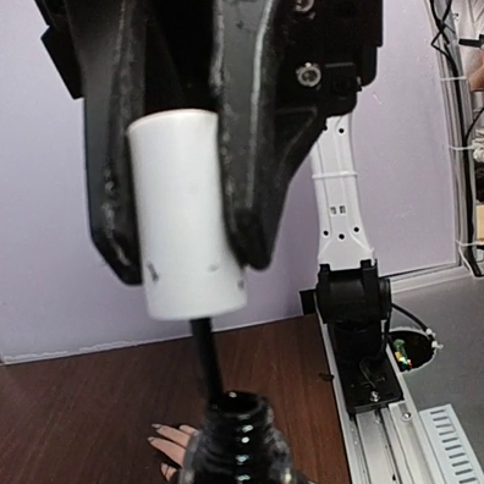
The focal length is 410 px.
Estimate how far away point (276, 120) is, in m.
0.098
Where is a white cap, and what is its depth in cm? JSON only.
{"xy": [186, 203], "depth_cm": 5.7}
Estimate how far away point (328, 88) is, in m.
0.107
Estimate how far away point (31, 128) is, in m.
0.632
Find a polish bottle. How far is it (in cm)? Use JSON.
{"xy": [235, 478], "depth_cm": 6.3}
